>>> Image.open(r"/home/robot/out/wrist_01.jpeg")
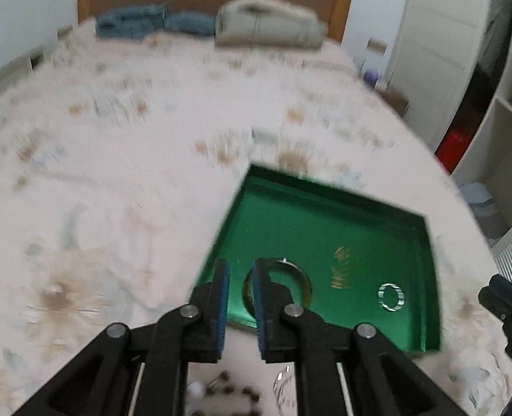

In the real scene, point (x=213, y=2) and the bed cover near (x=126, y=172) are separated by 140 cm, point to point.
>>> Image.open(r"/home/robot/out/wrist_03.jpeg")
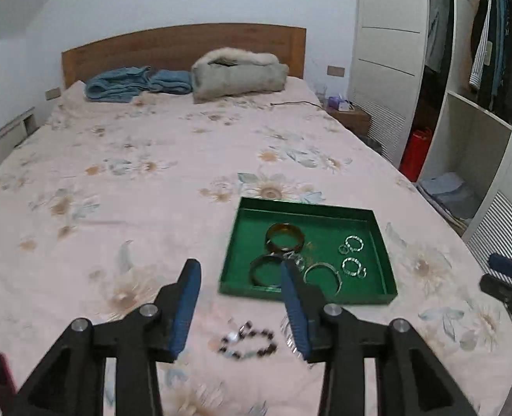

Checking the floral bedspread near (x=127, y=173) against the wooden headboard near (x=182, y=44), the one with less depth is the floral bedspread.
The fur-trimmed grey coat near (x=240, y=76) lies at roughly 114 cm from the camera.
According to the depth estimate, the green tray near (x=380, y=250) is 43 cm from the camera.
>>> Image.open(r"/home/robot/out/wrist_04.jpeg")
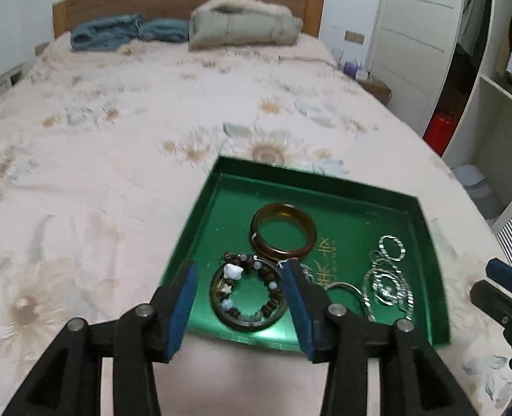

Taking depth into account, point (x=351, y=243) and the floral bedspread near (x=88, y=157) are 42 cm apart.
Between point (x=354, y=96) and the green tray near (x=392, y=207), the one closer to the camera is the green tray near (x=392, y=207).
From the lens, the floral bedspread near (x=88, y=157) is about 32 cm away.
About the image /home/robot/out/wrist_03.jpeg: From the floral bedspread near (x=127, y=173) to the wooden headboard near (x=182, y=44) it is 125 cm.
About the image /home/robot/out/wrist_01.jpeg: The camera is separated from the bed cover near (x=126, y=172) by 33 cm.
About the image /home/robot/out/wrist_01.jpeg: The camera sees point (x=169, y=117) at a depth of 45 cm.
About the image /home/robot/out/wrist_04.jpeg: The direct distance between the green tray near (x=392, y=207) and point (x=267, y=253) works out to 21 cm.
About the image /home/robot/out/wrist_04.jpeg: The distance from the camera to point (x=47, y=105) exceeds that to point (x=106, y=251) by 26 cm.
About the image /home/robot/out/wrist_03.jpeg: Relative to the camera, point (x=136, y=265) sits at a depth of 38 cm.
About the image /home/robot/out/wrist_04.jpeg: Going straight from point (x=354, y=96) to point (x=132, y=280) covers 80 cm.
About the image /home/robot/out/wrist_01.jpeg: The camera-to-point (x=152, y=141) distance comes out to 39 cm.
